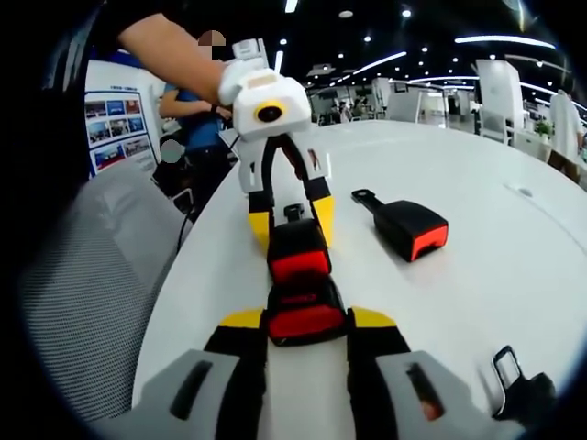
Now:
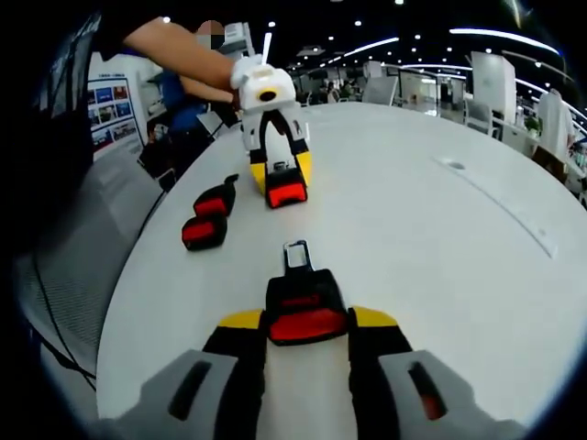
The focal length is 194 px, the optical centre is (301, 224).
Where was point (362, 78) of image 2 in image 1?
[372, 96]
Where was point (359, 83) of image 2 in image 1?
[370, 101]
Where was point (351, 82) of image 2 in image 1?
[363, 100]
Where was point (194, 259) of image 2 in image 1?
[296, 358]
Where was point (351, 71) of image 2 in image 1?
[360, 90]
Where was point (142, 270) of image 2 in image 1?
hidden
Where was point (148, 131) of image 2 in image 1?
[161, 149]
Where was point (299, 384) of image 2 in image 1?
moved
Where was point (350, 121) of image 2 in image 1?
[394, 140]
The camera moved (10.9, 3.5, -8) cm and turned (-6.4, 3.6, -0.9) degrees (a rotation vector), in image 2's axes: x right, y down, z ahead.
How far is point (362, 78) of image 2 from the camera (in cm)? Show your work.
Same point in image 1: (372, 96)
Lens distortion: too large to triangulate
Depth by eye: about 468.4 cm
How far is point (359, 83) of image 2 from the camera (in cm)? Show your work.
Same point in image 1: (370, 101)
Lens distortion: too large to triangulate
Depth by eye: about 469.4 cm
